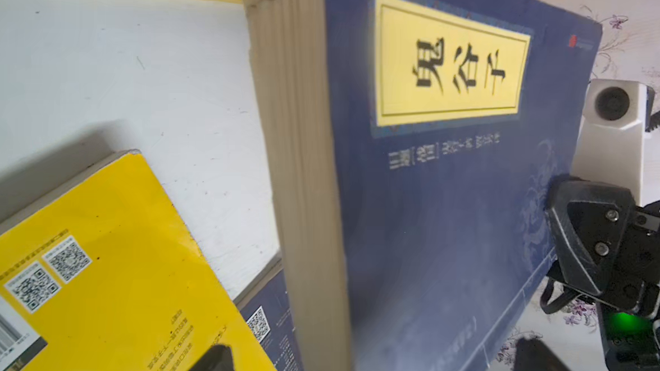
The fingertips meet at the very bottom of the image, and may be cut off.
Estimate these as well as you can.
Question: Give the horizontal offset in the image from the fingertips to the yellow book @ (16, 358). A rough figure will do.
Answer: left by 17 cm

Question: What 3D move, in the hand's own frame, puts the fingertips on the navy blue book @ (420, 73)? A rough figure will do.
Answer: right by 1 cm, up by 6 cm, forward by 3 cm

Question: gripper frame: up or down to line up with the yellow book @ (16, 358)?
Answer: down

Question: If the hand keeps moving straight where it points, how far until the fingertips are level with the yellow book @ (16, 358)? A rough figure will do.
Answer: 6 cm

